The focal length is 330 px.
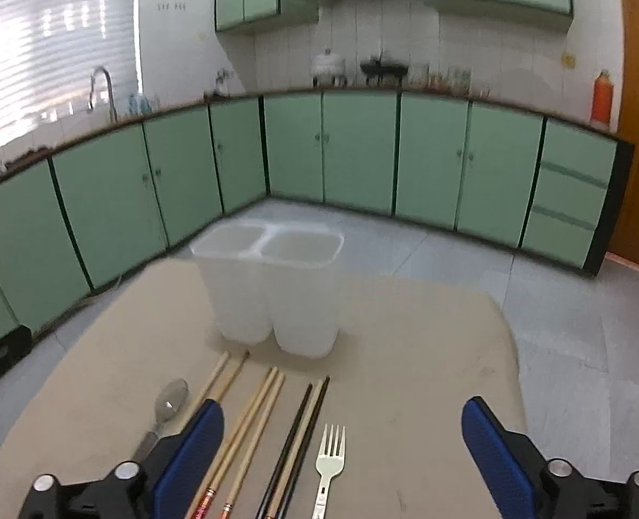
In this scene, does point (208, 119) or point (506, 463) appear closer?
point (506, 463)

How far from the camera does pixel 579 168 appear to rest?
3.743 feet

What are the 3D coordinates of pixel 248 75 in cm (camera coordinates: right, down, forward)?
(-61.3, -158.3, 247.1)

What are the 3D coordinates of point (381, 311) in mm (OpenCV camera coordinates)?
(77, 64, 405)

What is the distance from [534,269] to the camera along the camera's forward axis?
4.645 feet

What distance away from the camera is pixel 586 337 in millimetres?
977

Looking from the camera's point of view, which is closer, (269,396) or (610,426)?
(269,396)

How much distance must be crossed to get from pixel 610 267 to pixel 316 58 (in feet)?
7.342

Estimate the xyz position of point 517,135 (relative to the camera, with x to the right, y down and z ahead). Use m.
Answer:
(0.891, -0.614, 1.265)

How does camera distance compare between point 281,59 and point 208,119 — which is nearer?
point 208,119

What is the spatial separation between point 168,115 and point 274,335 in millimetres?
1555

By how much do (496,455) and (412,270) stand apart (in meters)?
1.417

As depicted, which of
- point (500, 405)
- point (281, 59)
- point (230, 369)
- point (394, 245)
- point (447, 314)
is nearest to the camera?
point (500, 405)

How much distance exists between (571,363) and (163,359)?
1.219m

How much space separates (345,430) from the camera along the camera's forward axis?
0.858ft

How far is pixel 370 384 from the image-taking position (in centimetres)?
30.5

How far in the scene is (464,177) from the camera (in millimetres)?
1520

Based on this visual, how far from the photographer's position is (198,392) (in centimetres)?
30.6

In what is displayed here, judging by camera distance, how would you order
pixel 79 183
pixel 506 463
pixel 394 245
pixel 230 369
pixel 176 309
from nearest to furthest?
pixel 506 463 < pixel 230 369 < pixel 176 309 < pixel 79 183 < pixel 394 245

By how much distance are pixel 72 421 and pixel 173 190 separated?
1.540 m

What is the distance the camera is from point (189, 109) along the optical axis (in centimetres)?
157.2

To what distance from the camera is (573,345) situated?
94.8cm

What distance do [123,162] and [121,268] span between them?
1.710ft
